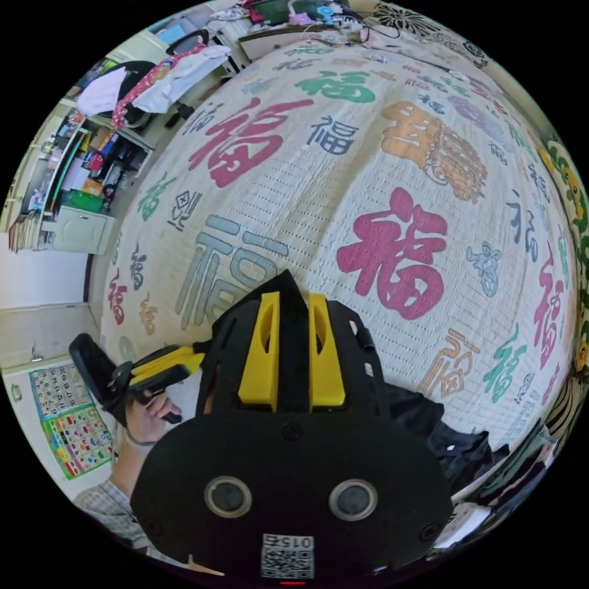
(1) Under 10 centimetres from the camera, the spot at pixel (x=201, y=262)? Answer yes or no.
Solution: No
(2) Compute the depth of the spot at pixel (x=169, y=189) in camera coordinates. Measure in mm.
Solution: 251 millimetres
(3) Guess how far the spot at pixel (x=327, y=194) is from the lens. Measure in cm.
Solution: 18.6 centimetres
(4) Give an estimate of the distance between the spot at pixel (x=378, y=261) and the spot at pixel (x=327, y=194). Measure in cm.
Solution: 10.1 centimetres
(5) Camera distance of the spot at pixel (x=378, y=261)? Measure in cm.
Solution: 17.9 centimetres
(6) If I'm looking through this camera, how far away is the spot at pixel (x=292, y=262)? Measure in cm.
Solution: 20.1 centimetres
